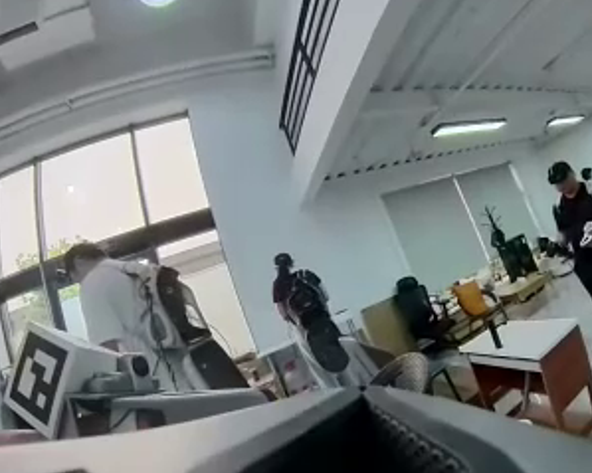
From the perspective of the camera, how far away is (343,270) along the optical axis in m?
4.035

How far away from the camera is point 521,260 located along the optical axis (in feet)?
12.567

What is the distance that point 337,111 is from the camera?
2313 mm

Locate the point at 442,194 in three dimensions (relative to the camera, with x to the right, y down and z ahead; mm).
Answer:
(2372, -704, 4442)

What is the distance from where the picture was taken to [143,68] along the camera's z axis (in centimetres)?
367.4

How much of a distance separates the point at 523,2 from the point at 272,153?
11.378ft

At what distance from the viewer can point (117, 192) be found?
4.122 m

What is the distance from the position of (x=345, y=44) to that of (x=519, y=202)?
182.80 inches

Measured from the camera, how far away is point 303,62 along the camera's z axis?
9.928 ft

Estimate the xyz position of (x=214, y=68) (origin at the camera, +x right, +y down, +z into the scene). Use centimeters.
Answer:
(-124.1, -238.2, 403.6)

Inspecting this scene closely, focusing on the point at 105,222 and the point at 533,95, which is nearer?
the point at 533,95

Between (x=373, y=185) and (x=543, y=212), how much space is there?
133.56 inches

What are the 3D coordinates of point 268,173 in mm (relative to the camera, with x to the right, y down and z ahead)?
(-400, -883, 4198)

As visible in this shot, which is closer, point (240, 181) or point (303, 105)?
point (303, 105)

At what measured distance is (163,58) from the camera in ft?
12.122

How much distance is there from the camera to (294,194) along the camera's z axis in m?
4.178

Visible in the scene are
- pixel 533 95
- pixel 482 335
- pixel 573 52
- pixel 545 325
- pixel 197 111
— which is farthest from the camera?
pixel 197 111

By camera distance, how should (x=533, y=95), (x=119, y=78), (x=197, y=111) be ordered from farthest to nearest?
1. (x=197, y=111)
2. (x=119, y=78)
3. (x=533, y=95)

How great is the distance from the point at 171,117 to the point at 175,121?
0.101 metres

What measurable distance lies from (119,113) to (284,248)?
3.042 metres

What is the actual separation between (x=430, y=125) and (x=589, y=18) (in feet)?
7.127

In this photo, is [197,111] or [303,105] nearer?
[303,105]

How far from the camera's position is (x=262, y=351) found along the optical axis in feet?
12.125
